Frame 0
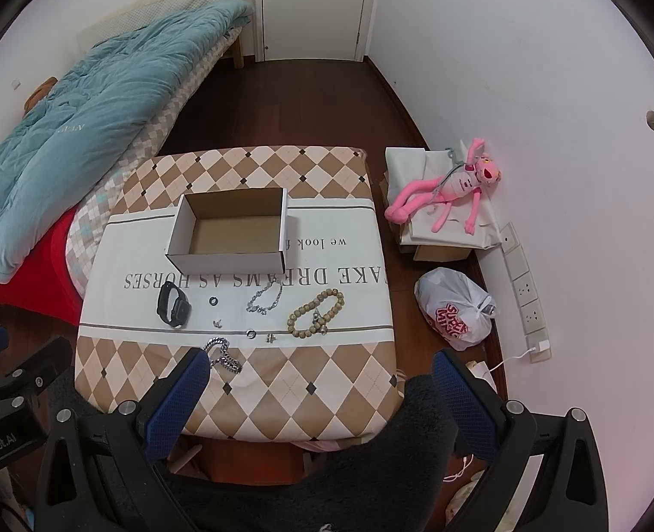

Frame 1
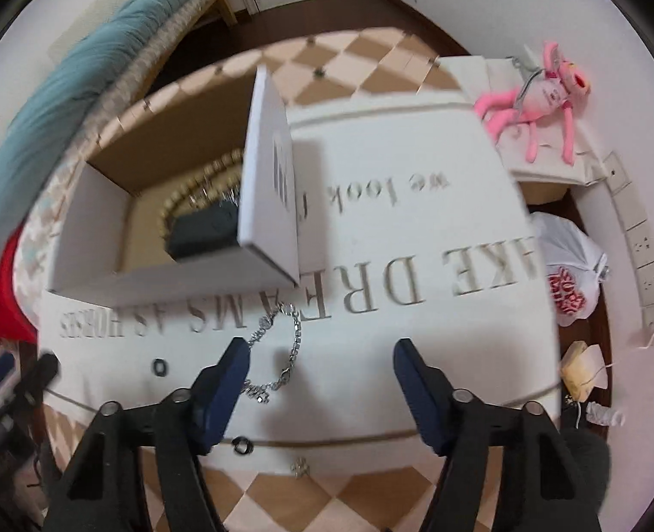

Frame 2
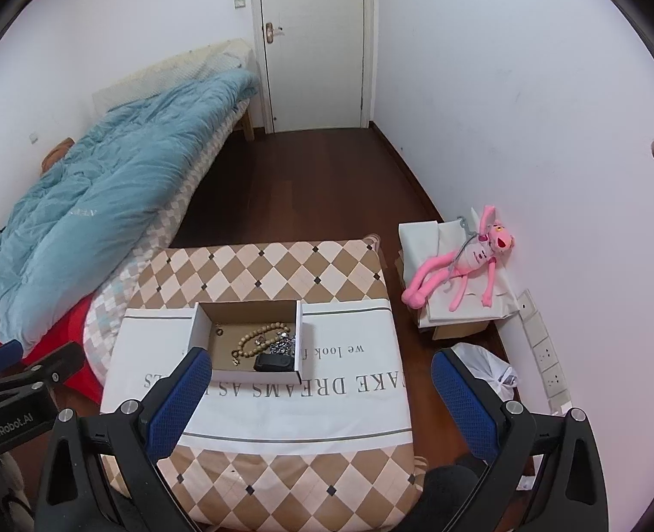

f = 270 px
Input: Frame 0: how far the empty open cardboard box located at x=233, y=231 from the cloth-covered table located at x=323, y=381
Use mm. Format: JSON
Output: {"answer_mm": 290}
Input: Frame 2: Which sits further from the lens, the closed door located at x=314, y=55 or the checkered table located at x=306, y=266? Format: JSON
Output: {"answer": "closed door"}
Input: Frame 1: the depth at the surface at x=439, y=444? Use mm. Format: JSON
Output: {"answer_mm": 60}
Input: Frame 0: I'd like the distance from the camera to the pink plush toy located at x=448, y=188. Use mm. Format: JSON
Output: {"answer_mm": 815}
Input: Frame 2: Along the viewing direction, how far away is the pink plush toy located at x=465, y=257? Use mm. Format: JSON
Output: {"answer_mm": 812}
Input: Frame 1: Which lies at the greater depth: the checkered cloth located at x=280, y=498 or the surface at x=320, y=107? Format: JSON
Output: {"answer": "surface at x=320, y=107"}
